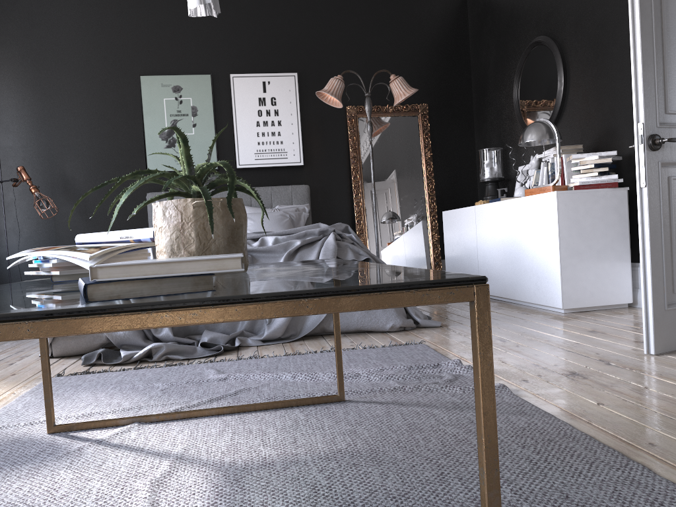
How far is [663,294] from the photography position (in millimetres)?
2747

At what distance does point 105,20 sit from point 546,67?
15.2ft

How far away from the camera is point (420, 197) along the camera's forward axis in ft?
22.6

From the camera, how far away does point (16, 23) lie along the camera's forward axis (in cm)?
624

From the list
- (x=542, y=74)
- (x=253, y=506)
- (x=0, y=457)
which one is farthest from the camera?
(x=542, y=74)

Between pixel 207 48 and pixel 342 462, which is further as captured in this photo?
pixel 207 48

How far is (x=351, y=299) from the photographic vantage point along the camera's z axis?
820 millimetres

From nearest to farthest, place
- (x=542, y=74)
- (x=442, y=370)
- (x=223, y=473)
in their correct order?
(x=223, y=473)
(x=442, y=370)
(x=542, y=74)

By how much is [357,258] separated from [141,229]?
251 cm

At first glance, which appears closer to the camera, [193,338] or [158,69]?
[193,338]

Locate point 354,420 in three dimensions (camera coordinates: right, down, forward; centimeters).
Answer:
(6, 54, 204)

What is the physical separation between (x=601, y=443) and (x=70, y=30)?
666 centimetres

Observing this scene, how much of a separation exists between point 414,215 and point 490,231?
1.67 metres

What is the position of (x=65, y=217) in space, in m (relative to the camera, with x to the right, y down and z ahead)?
(-2.97, -0.52, 6.38)

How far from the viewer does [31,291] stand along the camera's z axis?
49.9 inches

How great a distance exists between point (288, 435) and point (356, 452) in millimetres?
293

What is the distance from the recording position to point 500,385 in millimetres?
2291

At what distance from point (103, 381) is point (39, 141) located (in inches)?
173

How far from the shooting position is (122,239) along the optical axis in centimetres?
174

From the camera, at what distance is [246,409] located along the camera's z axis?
2219 millimetres

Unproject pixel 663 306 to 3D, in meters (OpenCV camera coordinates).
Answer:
(1.53, 0.19, 2.75)

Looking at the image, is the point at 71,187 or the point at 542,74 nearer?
the point at 542,74

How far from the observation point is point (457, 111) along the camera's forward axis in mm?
7054
